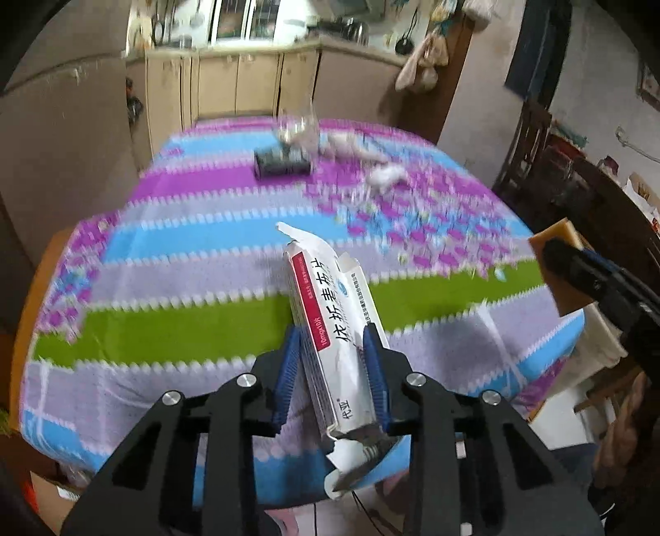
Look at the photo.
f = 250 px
- Find the real distance, not the image one, between the spot at pixel (269,431) and the spot at pixel (284,141). Report lengths in m. A rough figure will do.
- 0.36 m.
- Measure the straight-line distance from the spot at pixel (343,335) to the spot at pixel (179,291). Report lengths in m. A rough figure will do.
- 0.13 m.
- quick check: the spot at pixel (452,127) or the white medicine box closer to cam?
- The white medicine box.
